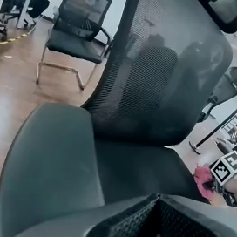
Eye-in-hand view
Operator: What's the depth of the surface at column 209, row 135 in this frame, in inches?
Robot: 66 inches.
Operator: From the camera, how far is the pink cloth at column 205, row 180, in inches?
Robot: 16 inches.
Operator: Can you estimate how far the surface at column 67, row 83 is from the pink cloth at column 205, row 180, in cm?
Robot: 147 centimeters.
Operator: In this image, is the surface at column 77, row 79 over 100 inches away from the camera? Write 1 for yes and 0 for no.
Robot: 0
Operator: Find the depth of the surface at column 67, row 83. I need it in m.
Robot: 1.41 meters.
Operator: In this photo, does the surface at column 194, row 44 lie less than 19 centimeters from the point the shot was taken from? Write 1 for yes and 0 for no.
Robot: 0
